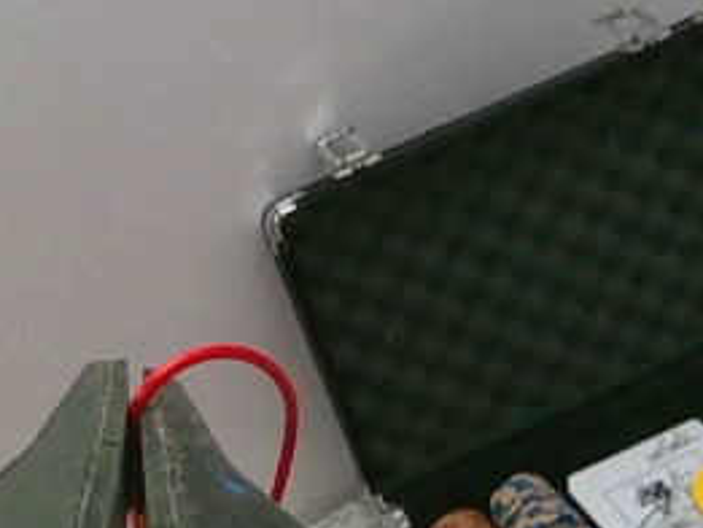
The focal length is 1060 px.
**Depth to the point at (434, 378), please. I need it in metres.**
0.652

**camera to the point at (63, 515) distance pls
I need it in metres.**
0.087

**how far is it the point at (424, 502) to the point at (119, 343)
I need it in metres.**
0.208

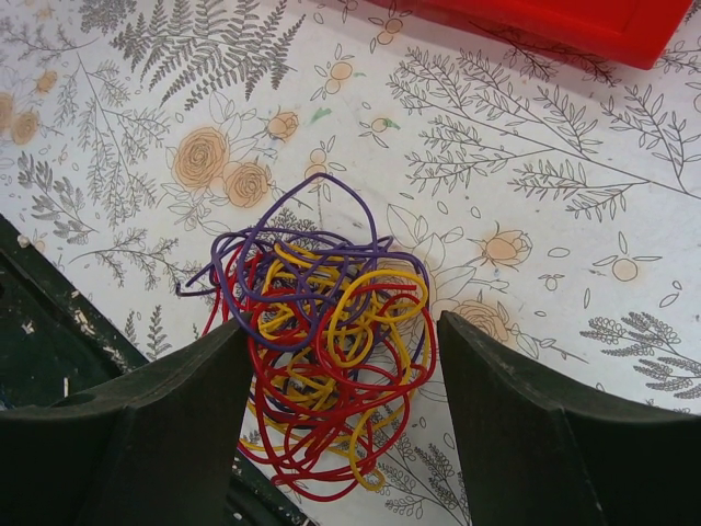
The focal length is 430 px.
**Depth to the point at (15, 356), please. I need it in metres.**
0.286

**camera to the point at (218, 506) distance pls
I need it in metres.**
0.108

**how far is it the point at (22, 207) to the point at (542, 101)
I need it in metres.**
0.347

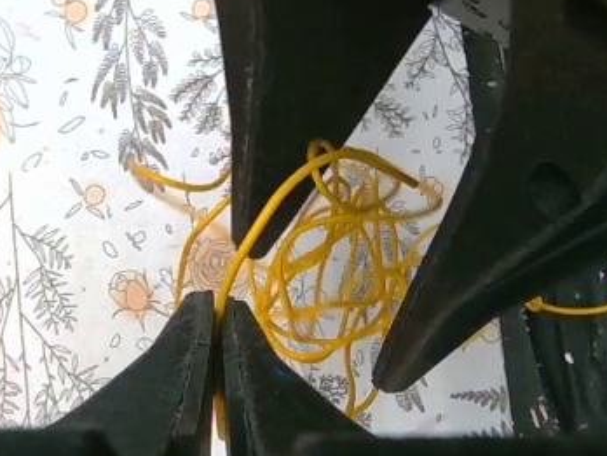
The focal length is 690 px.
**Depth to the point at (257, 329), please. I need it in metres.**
0.120

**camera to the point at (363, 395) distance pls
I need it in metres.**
0.284

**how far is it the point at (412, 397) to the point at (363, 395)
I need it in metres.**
0.020

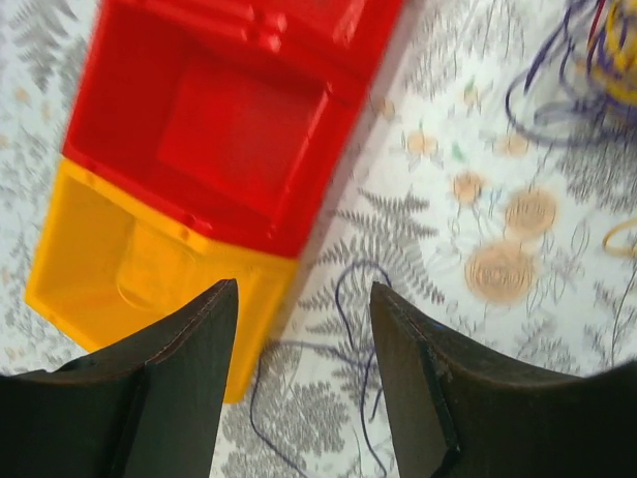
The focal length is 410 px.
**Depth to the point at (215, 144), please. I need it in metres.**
0.322

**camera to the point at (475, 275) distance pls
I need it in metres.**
0.261

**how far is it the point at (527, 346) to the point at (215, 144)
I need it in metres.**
0.264

